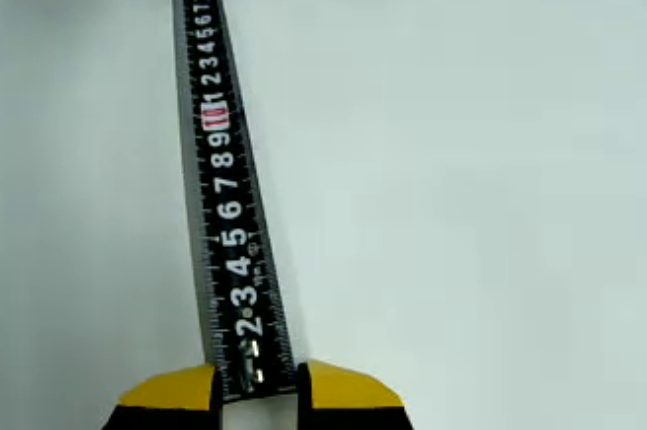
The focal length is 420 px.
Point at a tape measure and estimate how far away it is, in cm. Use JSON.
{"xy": [237, 277], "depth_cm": 12.8}
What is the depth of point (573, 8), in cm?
19.7
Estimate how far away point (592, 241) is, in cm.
13.2
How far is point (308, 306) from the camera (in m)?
0.13
